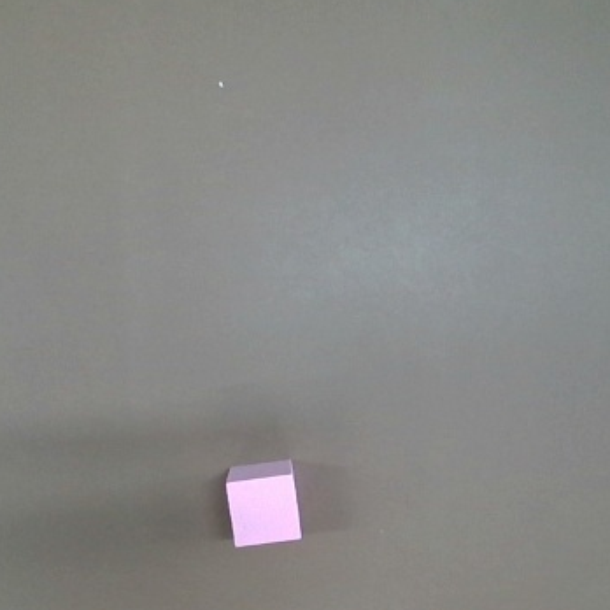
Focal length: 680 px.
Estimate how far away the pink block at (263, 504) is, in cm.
61.8
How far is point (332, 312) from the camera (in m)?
0.642
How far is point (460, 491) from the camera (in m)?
0.658
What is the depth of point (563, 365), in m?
0.643
